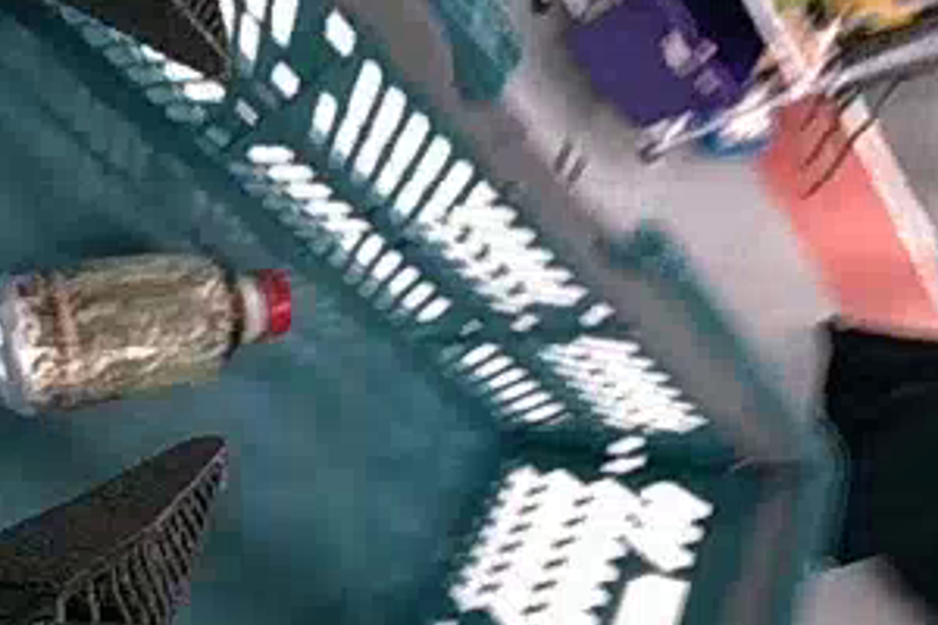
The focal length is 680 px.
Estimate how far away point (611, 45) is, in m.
1.791
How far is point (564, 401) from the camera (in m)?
0.427
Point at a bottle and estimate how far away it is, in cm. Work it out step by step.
Location: (120, 326)
Opposite edges: (127, 258), (150, 387)
Size in the image = √((150 − 127)² + (387 − 258)²) = 131 px
Real size ≈ 6.2 cm
Depth = focal length × real size / size in the image = 680 × 6.2 / 131 = 32.2 cm
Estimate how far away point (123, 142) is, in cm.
37.6
